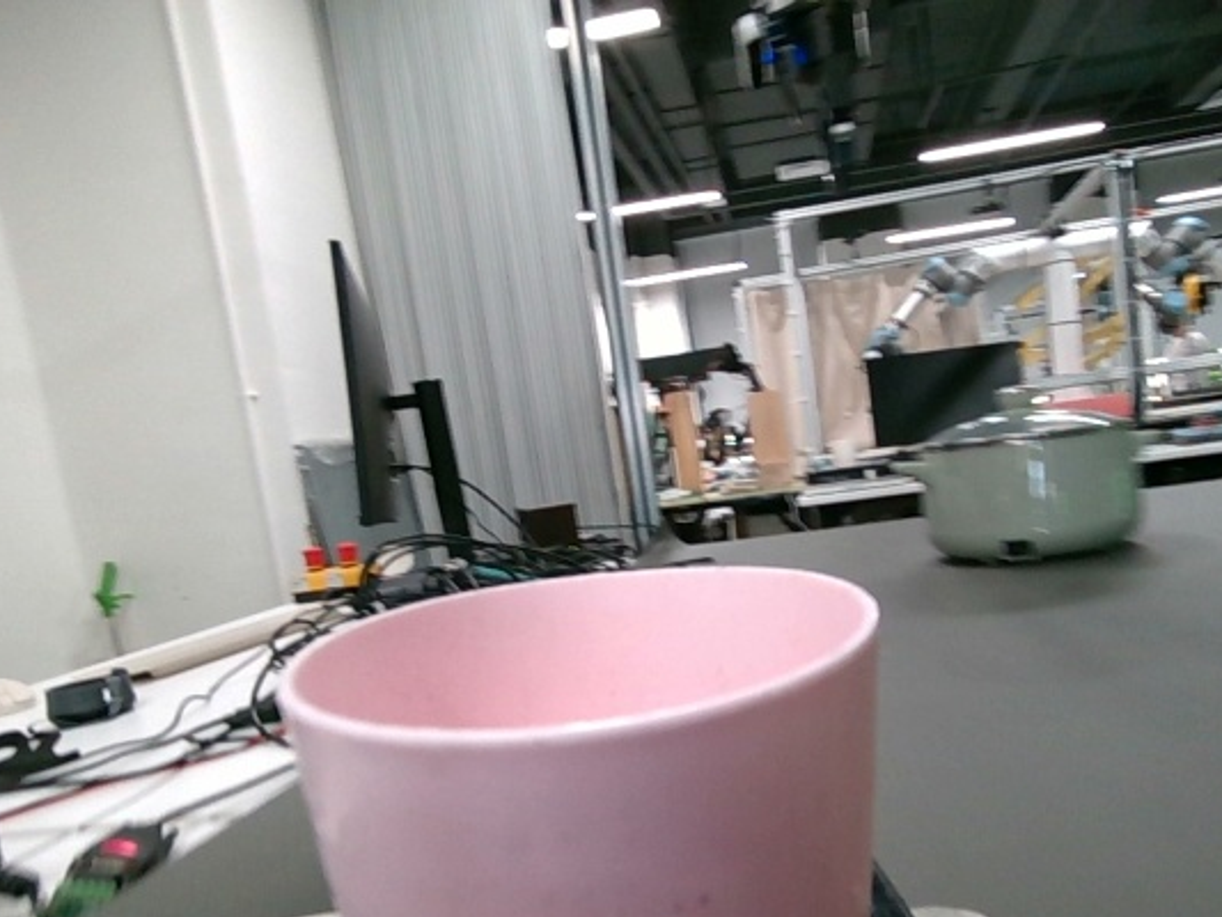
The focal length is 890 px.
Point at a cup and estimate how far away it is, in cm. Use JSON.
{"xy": [583, 803], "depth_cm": 8.0}
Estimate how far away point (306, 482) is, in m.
2.45
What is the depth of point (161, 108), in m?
2.33
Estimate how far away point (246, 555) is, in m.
2.47
